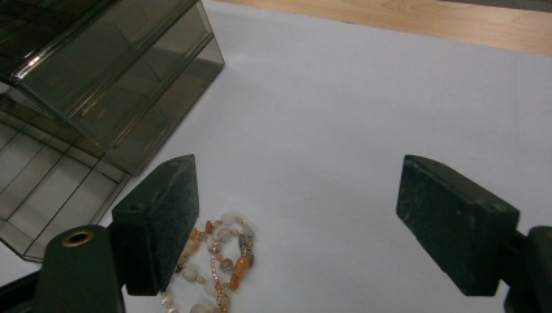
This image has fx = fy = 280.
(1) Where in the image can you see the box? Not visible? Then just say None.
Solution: 111,72
